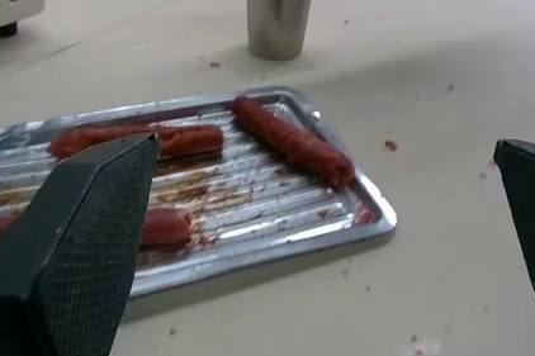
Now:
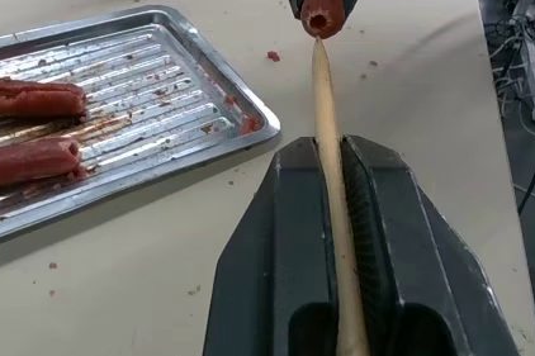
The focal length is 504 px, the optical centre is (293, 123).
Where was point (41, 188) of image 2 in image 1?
[165, 252]
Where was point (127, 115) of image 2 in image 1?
[248, 191]
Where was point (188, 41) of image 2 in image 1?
[310, 124]
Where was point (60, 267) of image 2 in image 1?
[178, 335]
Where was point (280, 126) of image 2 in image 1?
[396, 220]
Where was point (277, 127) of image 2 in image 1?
[392, 222]
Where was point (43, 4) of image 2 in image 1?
[180, 75]
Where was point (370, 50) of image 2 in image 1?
[490, 147]
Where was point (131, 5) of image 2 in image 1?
[258, 83]
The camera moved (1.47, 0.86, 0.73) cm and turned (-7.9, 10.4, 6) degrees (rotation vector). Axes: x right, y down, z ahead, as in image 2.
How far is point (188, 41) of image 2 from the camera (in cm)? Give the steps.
Match in image 1: (310, 124)
Lens distortion: small
Corrected for the turn = (310, 124) rotated by (7.9, -10.4, -6) degrees = (214, 57)
Shift in x = 214 - 188 = 26 px
Pixels from centre = 214 - 293 = -79 px
Depth = (focal length * move right - pixels from centre * move ahead) / shift = (504 * 1.47 - (-79) * 0.73) / 26 = (740.88 - (-57.67)) / 26 = 798.55 / 26 = 30.7 cm
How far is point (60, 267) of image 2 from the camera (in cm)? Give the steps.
Match in image 1: (178, 335)
Lens distortion: small
Corrected for the turn = (178, 335) rotated by (7.9, -10.4, -6) degrees = (105, 282)
Shift in x = 105 - 60 = 45 px
Pixels from centre = 105 - 293 = -188 px
Depth = (focal length * move right - pixels from centre * move ahead) / shift = (504 * 1.47 - (-188) * 0.73) / 45 = (740.88 - (-137.24)) / 45 = 878.12 / 45 = 19.5 cm
